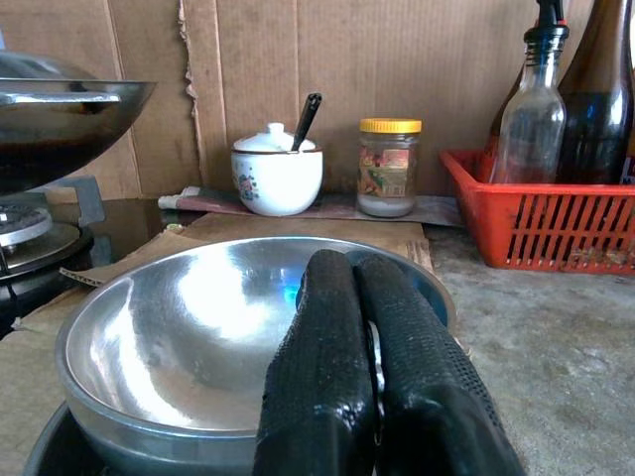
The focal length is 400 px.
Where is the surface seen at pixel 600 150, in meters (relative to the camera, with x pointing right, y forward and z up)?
(0.248, 0.350, 0.072)

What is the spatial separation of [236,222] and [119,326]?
1.071 feet

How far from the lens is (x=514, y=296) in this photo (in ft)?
1.044

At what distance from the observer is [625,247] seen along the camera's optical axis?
0.339m

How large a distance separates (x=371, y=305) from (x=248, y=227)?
1.360 feet

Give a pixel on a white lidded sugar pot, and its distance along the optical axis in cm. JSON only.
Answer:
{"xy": [275, 170], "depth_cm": 47.4}

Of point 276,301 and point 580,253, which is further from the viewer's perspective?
point 580,253

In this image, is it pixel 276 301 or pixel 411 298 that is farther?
pixel 276 301

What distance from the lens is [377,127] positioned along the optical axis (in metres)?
0.468

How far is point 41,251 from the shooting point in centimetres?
38.8

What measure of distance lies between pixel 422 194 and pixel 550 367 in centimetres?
35.5

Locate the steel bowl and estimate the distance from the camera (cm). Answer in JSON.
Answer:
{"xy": [189, 337], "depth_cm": 19.9}

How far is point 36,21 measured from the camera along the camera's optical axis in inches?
22.37

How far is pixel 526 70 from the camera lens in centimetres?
34.6

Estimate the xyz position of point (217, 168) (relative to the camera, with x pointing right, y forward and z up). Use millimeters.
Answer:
(-149, 615, 99)

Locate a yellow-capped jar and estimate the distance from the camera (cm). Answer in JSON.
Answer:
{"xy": [388, 166], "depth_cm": 47.4}

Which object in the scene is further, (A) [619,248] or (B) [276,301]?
(A) [619,248]

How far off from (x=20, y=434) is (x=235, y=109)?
0.481 m

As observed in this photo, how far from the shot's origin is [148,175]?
0.648 metres

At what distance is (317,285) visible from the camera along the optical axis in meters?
0.079
